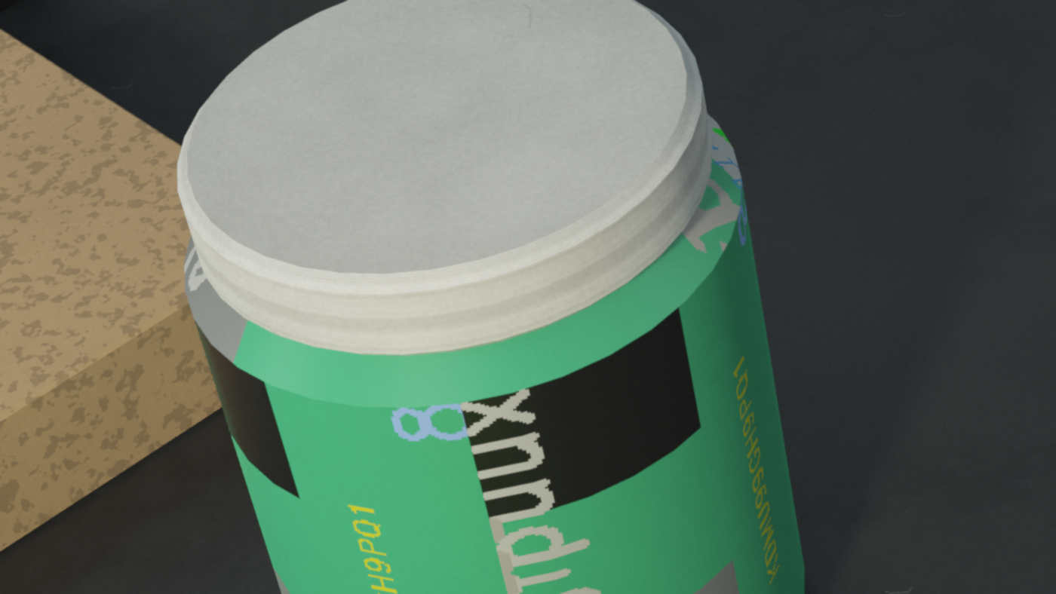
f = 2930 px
Question: Who's farther from the camera here, the spot at (x=873, y=292) or the jar @ (x=488, y=307)?
Answer: Farther: the spot at (x=873, y=292)

Question: Measure the jar @ (x=488, y=307) to the spot at (x=590, y=457), straight line.
Answer: Straight line: 3.1 cm.

Question: Can you tell if the spot at (x=901, y=55) is more than 100 cm away from the camera?
Answer: no

Question: Estimate depth: the spot at (x=187, y=119).
Answer: Looks like 64.2 cm.

Question: How far away from the viewer does the spot at (x=508, y=118) sit?
Answer: Maybe 42.8 cm.

Question: Quick one: depth of the spot at (x=446, y=418)?
Answer: Its depth is about 41.3 cm.

